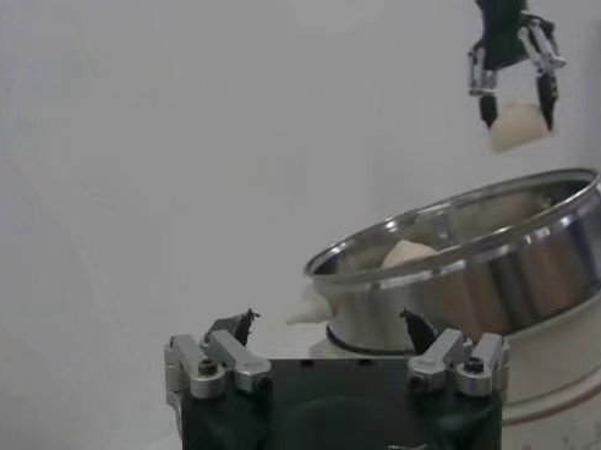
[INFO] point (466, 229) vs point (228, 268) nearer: point (466, 229)
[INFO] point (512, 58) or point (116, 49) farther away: point (116, 49)
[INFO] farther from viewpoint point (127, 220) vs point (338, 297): point (127, 220)
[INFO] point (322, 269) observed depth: 432mm
